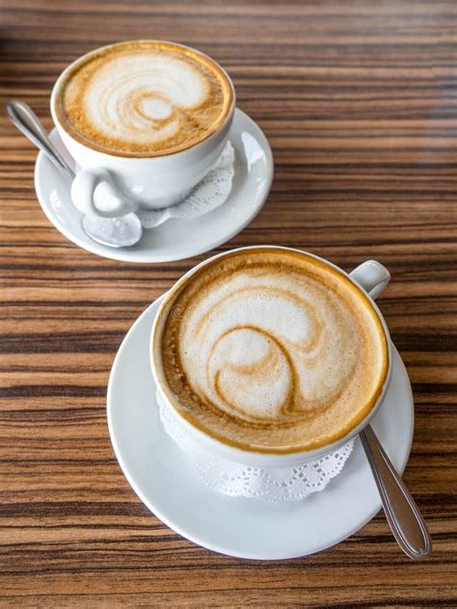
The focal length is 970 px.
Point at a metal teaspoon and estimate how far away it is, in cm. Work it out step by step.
Position in the image: (89, 224)
Opposite edges: (8, 102), (127, 245)
Size in the image = sqrt((127 - 8)^2 + (245 - 102)^2) = 186 px
Real size ≈ 11.5 cm
Depth = focal length * real size / size in the image = 970 * 11.5 / 186 = 60.0 cm
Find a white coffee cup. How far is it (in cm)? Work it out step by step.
Position in the image: (221, 450)
Opposite edges: (188, 444), (389, 280)
Size in the image = sqrt((389 - 188)^2 + (444 - 280)^2) = 259 px
Real size ≈ 12.3 cm
Depth = focal length * real size / size in the image = 970 * 12.3 / 259 = 46.1 cm
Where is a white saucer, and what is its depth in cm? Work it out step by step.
Position in the image: (238, 513)
Opposite edges: (111, 435), (380, 507)
Size in the image = sqrt((380 - 111)^2 + (507 - 435)^2) = 278 px
Real size ≈ 14.0 cm
Depth = focal length * real size / size in the image = 970 * 14.0 / 278 = 48.8 cm
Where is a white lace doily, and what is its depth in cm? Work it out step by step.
Position in the image: (256, 476)
Opposite edges: (168, 434), (326, 484)
Size in the image = sqrt((326 - 168)^2 + (484 - 434)^2) = 166 px
Real size ≈ 8.3 cm
Depth = focal length * real size / size in the image = 970 * 8.3 / 166 = 48.5 cm
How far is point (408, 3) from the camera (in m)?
0.799
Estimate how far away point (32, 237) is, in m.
0.614
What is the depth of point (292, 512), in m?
0.482
